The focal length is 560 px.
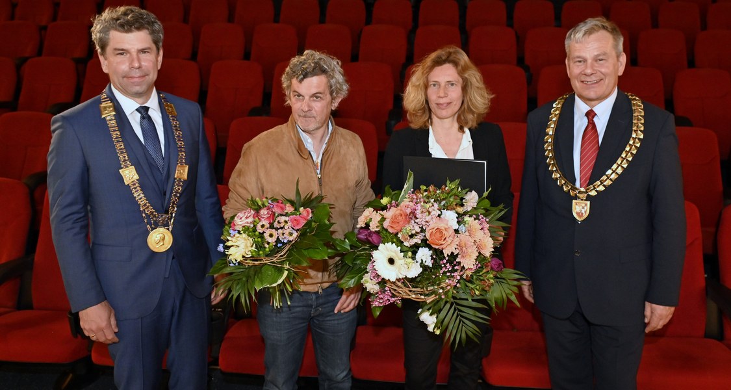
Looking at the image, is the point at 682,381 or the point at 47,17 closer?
the point at 682,381

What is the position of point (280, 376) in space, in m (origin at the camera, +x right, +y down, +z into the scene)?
(-0.29, 0.61, 1.89)

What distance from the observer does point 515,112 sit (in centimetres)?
409

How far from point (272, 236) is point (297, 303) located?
384 mm

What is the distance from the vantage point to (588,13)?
5.53 m

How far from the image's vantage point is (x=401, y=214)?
1.60m

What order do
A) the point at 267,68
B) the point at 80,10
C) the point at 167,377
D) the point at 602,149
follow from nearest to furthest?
the point at 602,149
the point at 167,377
the point at 267,68
the point at 80,10

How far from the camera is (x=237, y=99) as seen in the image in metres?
4.25

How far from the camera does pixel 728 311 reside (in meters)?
2.23

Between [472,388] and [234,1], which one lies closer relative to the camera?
[472,388]

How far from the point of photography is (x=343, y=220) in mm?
1946

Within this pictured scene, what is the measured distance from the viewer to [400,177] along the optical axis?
1.99m

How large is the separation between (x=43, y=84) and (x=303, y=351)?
3.76 metres

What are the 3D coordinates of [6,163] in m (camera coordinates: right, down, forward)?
(-2.22, -0.19, 3.45)

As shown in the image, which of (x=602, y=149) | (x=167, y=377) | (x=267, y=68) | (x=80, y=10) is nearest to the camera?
(x=602, y=149)

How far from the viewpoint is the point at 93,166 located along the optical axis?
165cm

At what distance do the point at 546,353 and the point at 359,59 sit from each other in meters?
3.45

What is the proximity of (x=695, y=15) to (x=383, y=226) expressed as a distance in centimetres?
529

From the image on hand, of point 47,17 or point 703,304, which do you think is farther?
point 47,17

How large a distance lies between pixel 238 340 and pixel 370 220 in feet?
3.34

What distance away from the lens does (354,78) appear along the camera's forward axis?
417 centimetres

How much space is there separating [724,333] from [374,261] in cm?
178

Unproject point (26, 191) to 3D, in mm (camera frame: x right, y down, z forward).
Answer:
(-1661, -17, 2738)
